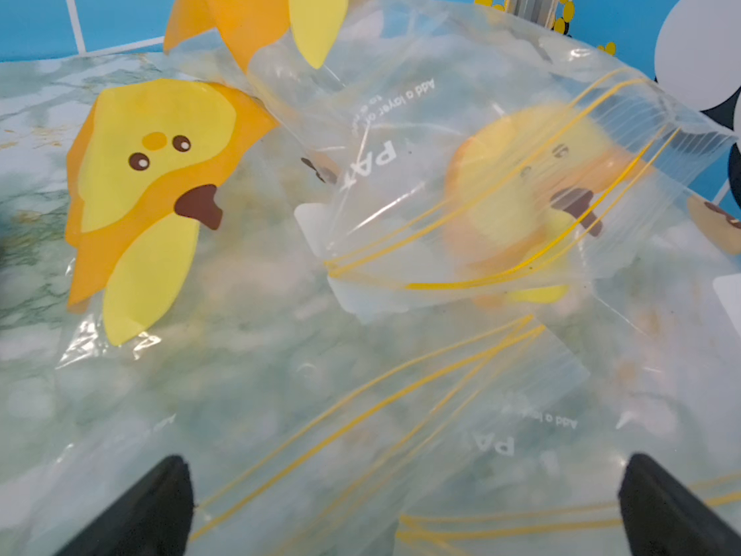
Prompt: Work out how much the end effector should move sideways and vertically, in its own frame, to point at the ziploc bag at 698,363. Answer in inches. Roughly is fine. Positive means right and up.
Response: (+6, -2)

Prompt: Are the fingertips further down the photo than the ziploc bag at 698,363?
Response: yes

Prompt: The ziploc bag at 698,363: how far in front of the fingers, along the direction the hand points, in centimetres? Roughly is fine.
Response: 10

